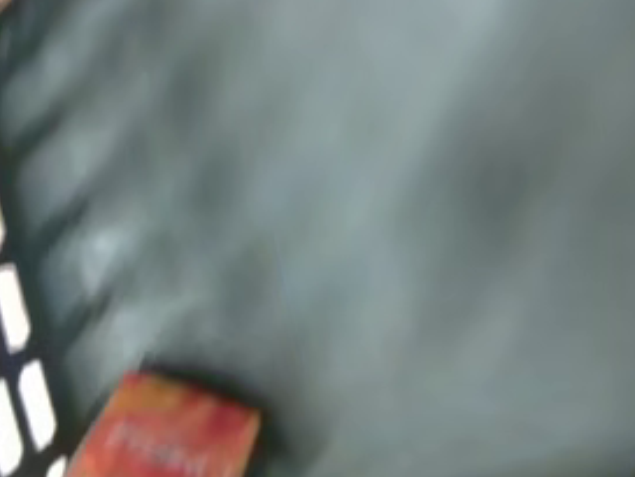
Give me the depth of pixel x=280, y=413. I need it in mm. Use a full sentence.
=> Seen from the camera, pixel x=280, y=413 lies at a depth of 285mm.
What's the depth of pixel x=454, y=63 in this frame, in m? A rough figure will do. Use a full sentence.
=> Pixel x=454, y=63 appears at a camera distance of 0.27m.
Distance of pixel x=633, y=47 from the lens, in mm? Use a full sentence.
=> Pixel x=633, y=47 appears at a camera distance of 271mm.
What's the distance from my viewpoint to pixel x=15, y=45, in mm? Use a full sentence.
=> Pixel x=15, y=45 sits 271mm from the camera.
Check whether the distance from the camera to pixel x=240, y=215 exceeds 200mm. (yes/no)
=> yes
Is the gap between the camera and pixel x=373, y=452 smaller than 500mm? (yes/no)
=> yes
